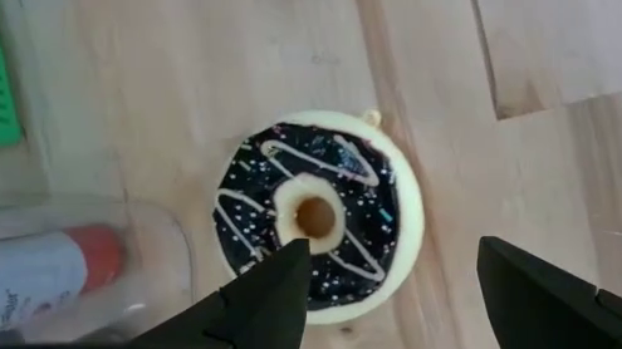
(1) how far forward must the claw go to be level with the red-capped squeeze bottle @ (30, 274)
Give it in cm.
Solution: 3.9cm
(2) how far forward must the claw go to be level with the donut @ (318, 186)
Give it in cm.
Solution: 4.3cm
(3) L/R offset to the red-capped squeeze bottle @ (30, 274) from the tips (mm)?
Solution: left 140mm
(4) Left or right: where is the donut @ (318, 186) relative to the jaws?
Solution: left
